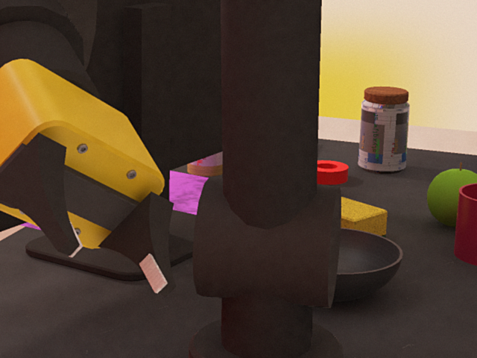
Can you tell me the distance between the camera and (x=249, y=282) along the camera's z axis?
2.974ft

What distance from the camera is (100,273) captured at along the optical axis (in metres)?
1.209

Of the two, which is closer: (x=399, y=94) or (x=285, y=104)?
(x=285, y=104)

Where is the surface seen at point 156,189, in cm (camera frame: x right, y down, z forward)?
(-4.0, 0.5, 54.5)

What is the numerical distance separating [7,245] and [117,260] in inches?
6.05

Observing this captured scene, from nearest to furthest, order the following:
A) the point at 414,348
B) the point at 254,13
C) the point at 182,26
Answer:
the point at 254,13, the point at 414,348, the point at 182,26

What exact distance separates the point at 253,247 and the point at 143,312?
0.256m

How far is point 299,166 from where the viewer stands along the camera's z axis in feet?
2.887

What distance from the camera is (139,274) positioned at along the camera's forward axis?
1195mm

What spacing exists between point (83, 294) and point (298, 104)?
407 mm

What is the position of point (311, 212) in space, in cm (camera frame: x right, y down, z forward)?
(5.8, 2.7, 89.6)

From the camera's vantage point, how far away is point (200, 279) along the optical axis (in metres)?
0.914

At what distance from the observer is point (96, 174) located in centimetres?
52.1

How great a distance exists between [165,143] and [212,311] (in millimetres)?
244

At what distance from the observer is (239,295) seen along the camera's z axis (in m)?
0.925

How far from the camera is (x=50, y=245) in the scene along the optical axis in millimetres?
1271

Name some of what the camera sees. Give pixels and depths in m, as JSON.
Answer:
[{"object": "jar", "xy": [384, 130], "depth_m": 1.621}]

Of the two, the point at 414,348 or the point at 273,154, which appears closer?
the point at 273,154
